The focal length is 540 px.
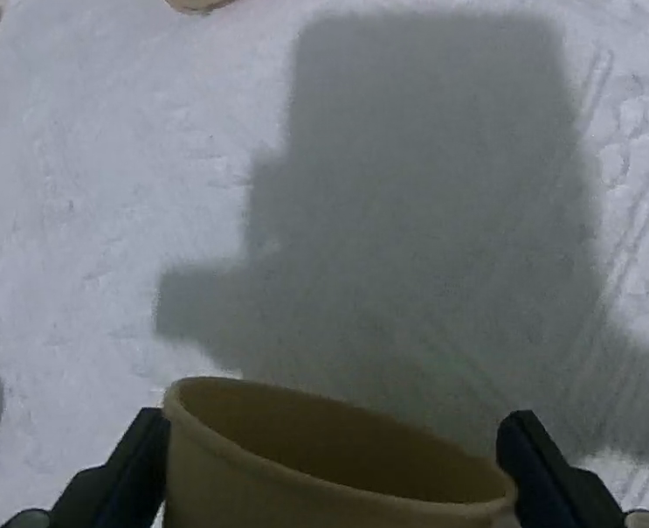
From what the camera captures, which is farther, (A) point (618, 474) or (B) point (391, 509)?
(A) point (618, 474)

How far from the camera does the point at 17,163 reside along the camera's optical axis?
0.877 feet

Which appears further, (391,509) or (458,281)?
(458,281)

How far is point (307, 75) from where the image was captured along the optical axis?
0.192m

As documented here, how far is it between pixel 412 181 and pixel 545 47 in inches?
2.53

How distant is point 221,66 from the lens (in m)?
0.215

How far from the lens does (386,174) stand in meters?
0.164

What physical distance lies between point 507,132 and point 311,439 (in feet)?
0.340

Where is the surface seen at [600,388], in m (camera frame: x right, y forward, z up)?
(0.069, 0.119, -0.031)

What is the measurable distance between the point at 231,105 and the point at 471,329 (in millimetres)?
128

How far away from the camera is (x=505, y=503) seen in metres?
0.083

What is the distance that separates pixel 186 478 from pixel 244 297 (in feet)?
0.308

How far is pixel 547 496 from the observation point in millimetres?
83

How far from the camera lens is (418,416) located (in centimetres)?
13.7

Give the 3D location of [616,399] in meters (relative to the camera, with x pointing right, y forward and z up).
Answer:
(0.073, 0.116, -0.034)

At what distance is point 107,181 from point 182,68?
0.061 meters

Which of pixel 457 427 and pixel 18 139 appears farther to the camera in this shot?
pixel 18 139

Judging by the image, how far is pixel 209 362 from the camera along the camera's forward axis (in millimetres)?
170

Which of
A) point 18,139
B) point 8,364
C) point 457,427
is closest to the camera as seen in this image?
point 457,427

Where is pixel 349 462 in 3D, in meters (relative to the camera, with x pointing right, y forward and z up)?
(0.006, 0.124, -0.048)

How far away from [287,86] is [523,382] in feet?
0.439

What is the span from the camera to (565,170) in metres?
0.140

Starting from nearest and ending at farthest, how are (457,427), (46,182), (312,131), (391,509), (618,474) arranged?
(391,509) → (618,474) → (457,427) → (312,131) → (46,182)
